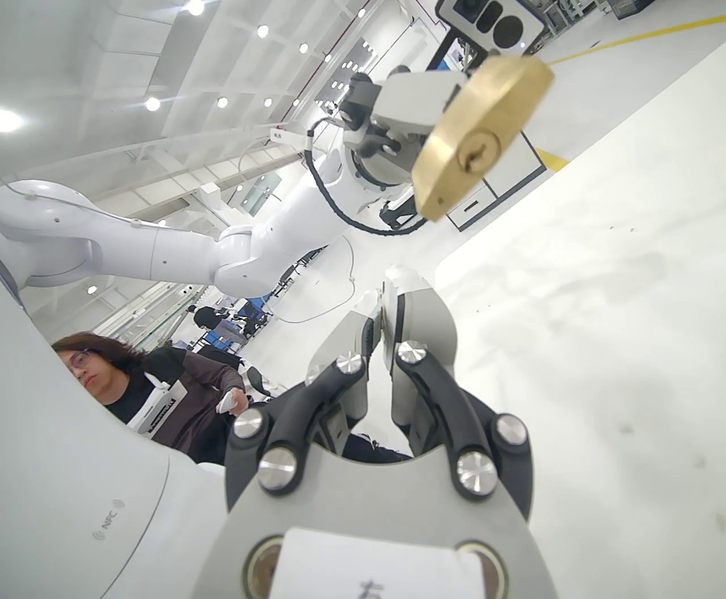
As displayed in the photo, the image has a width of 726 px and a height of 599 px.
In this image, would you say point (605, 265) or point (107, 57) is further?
point (107, 57)

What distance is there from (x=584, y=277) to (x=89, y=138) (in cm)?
485.0

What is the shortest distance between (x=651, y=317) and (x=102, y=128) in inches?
192.96

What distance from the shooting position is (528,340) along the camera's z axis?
28.0 cm

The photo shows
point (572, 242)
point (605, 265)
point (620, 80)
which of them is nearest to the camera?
point (605, 265)

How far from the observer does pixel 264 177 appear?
5506mm

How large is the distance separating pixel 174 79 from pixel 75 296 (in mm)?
3767

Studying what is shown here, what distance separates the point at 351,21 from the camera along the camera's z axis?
202.44 inches

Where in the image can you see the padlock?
[481, 131]

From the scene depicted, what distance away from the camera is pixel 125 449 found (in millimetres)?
302

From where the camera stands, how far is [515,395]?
9.88 inches

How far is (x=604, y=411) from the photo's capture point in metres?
0.187

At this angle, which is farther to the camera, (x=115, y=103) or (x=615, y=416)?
(x=115, y=103)

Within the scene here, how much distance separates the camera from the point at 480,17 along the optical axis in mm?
163

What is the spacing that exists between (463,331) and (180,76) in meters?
4.972

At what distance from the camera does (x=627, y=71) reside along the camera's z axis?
199.6cm

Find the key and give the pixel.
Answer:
(382, 308)

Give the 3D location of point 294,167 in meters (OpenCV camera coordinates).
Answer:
(-1.536, -2.552, 5.819)

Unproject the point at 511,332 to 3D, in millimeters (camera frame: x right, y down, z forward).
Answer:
(166, 54, 305)
